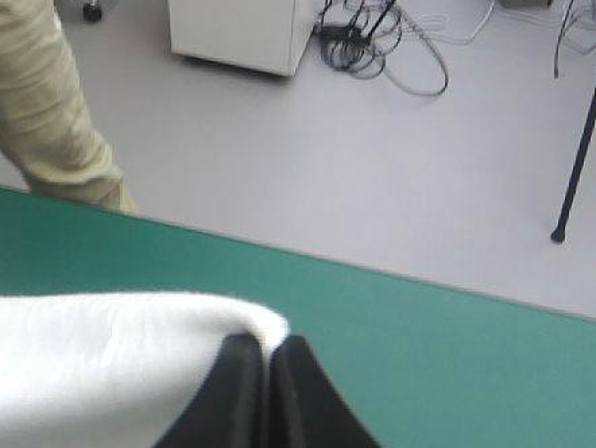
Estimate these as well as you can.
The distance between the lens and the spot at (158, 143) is 1857 millimetres.
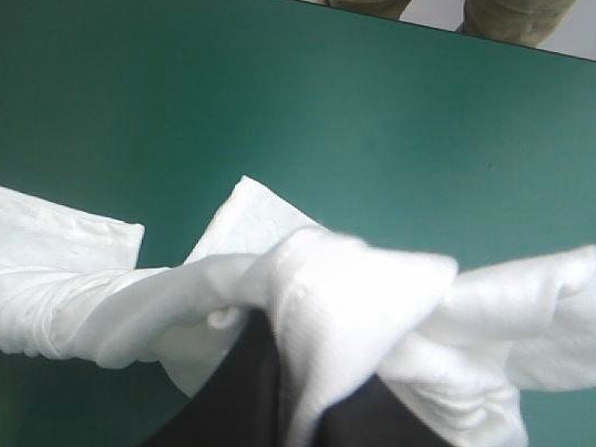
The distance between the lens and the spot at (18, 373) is 403 millimetres.
